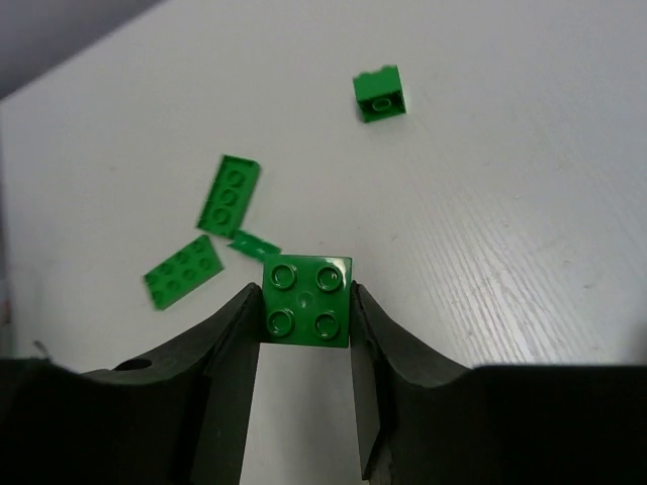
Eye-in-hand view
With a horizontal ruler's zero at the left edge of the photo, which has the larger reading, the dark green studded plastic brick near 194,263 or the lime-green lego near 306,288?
the lime-green lego

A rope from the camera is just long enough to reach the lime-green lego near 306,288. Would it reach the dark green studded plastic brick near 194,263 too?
no

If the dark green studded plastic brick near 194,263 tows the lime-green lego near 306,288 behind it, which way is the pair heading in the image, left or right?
left

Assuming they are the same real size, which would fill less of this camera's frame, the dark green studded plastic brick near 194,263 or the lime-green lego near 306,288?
the dark green studded plastic brick

